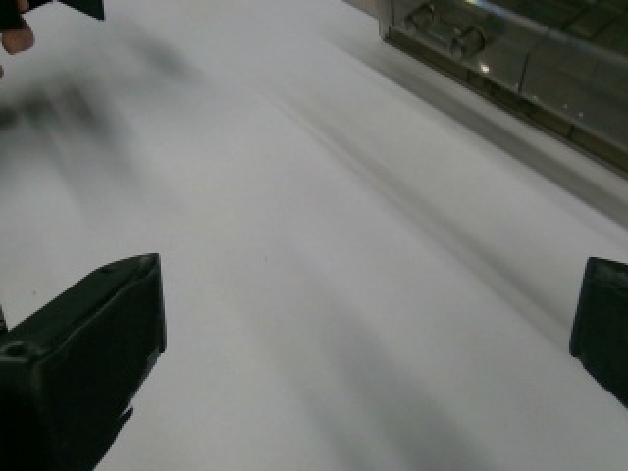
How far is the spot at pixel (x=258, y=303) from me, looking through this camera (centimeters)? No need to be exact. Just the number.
21
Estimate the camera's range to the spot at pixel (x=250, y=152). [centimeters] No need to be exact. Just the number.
27
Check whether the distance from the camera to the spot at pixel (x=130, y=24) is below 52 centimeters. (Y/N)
Y
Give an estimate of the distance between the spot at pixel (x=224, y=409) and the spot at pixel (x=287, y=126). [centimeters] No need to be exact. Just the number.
18
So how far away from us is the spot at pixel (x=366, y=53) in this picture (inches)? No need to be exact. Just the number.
12
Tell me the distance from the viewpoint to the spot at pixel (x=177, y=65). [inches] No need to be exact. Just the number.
14
